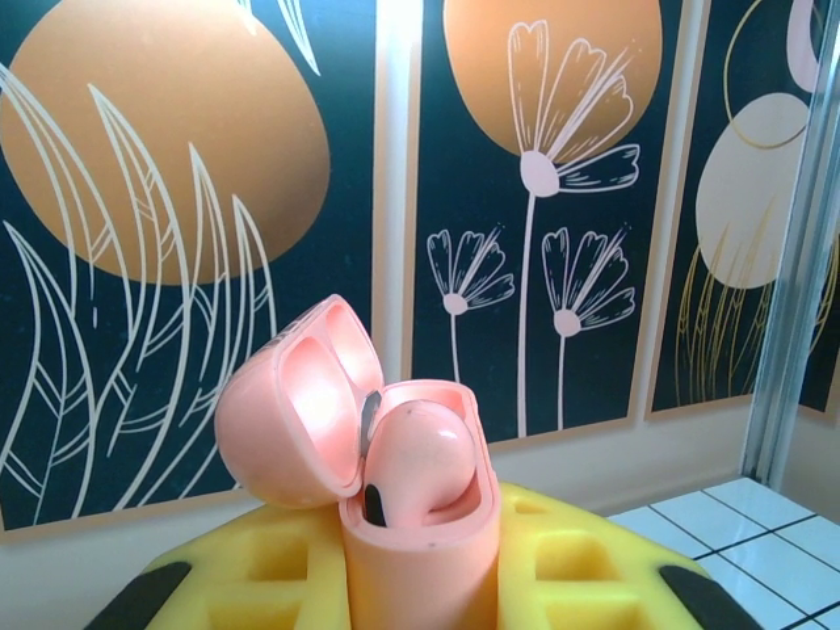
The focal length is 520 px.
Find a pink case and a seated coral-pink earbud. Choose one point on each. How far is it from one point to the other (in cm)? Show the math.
Pink case: pixel (290, 439), depth ≈ 5.9 cm
Seated coral-pink earbud: pixel (421, 456), depth ≈ 6.6 cm
Offset across the image ≈ 1.5 cm
Depth offset = 6.6 - 5.9 = 0.7 cm
Distance = sqrt(offset across the image^2 + depth offset^2) = sqrt(1.5^2 + 0.7^2) = 1.7 cm
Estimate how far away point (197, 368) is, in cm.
44.6
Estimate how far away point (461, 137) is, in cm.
49.4
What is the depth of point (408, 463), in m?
0.066
